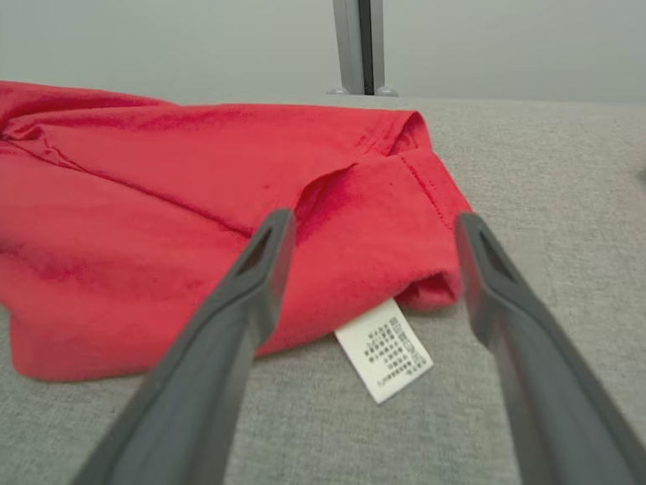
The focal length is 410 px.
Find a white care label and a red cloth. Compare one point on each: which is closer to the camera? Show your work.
White care label: at (384, 349), depth ~ 15.0 cm
Red cloth: at (180, 189), depth ~ 20.6 cm
Depths: 15.0 < 20.6
Closer: white care label
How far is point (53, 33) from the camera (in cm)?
66.7
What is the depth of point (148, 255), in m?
0.165
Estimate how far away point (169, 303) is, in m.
0.154
